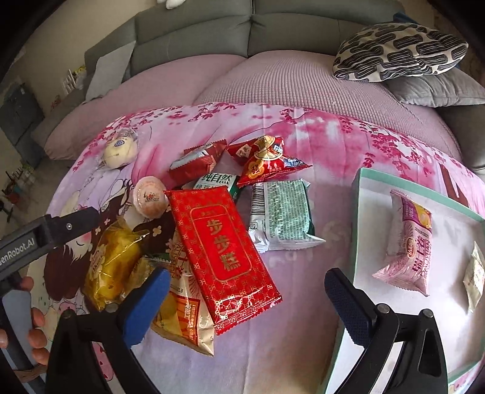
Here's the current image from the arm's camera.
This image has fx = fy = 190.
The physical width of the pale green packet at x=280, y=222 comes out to 5.1 cm.
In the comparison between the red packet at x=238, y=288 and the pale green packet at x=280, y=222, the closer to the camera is the red packet.
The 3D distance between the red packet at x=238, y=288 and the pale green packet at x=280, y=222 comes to 6.1 cm.
